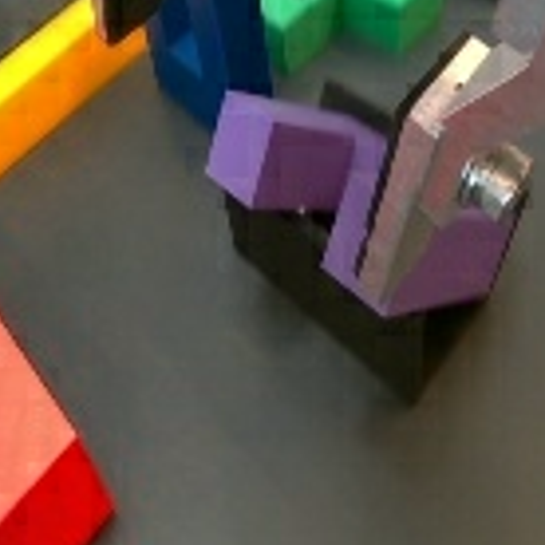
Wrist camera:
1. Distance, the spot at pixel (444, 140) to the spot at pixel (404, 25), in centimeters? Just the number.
33.2
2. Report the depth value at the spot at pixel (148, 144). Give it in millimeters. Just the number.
410
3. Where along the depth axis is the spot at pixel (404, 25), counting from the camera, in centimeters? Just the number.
41.0
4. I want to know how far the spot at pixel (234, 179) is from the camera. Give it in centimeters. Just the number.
26.8
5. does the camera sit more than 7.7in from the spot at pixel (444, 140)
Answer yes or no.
No.
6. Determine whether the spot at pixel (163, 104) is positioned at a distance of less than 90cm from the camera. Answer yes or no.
Yes.
